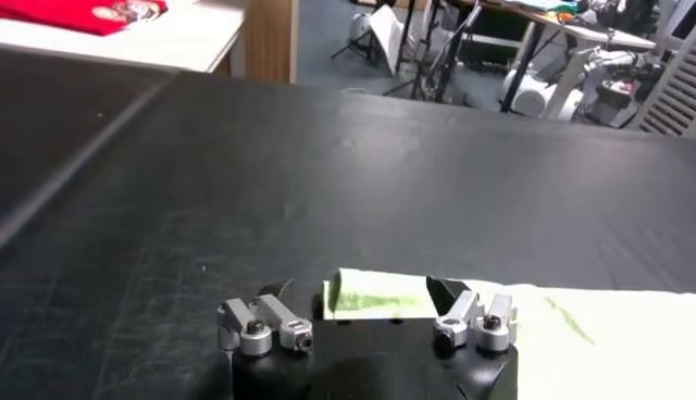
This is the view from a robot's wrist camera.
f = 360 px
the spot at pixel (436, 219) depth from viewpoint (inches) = 13
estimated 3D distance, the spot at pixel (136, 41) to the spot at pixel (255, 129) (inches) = 14
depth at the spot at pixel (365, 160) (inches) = 16
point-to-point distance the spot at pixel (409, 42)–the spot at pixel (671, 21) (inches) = 78
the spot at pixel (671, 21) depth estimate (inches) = 64
